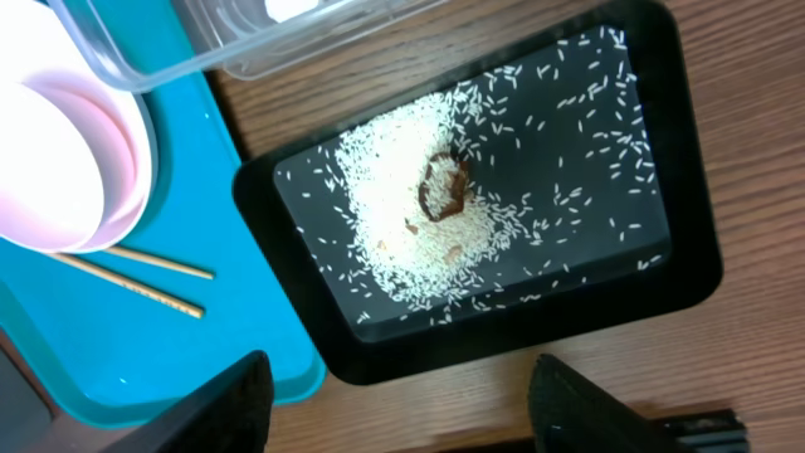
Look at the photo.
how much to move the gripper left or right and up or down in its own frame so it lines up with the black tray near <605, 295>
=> Right: 0.145 m, then down: 0.093 m.
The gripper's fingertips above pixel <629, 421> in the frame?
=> Yes.
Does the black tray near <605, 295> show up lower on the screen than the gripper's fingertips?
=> No.
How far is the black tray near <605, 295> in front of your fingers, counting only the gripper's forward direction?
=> 0.170 m.
